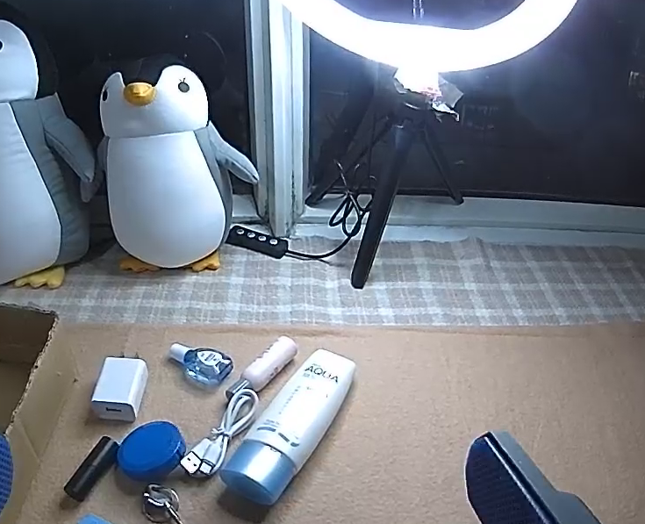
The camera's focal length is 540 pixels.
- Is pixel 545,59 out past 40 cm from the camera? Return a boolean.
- true
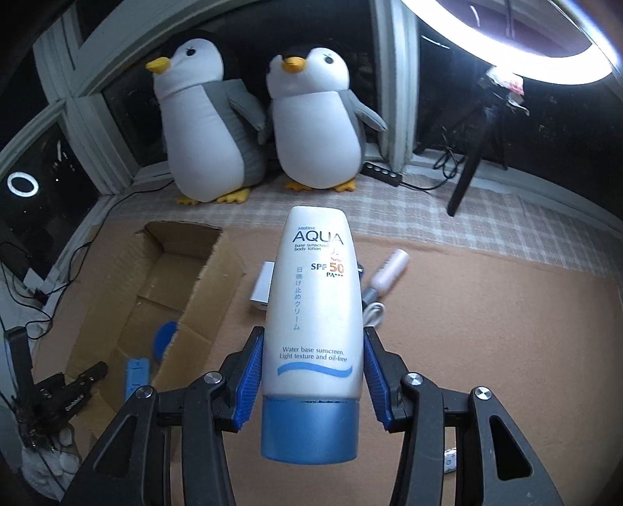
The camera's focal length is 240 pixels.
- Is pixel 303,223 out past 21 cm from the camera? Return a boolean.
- false
